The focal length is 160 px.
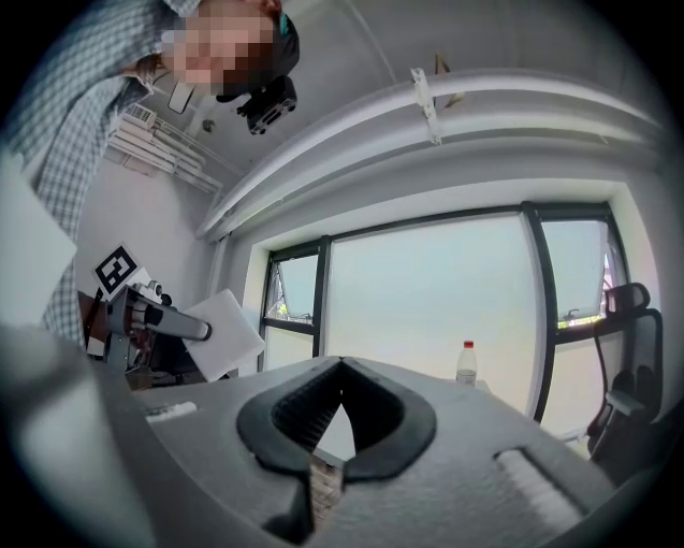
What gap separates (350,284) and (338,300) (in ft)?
0.59

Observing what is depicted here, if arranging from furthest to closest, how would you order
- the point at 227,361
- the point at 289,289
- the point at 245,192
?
the point at 289,289 > the point at 245,192 > the point at 227,361

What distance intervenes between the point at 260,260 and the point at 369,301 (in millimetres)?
1436

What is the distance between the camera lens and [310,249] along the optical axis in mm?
1640

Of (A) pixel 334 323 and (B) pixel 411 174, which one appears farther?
(A) pixel 334 323

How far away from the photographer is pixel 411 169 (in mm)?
909

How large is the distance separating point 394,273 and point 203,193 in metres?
2.96

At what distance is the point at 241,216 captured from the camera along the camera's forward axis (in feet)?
4.95

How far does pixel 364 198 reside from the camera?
1.06 meters

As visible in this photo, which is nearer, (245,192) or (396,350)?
(396,350)

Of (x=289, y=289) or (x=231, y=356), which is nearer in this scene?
(x=231, y=356)

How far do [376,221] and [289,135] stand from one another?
173.4 cm

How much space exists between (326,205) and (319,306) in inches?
33.57

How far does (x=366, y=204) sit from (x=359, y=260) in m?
0.50

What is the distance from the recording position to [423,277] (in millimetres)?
1083

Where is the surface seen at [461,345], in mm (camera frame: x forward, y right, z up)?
(859, 767, -463)

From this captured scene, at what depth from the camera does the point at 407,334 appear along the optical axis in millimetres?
1059

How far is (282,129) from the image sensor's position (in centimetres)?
157.0

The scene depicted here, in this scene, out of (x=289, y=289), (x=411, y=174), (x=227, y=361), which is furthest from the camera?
(x=289, y=289)

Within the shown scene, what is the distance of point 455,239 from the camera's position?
1.01 m

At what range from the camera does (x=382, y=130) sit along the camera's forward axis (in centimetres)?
70.3

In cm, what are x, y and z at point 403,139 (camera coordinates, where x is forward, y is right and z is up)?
(70.6, 33.4, 74.0)

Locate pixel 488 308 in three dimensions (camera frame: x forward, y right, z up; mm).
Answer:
(816, 931, -225)
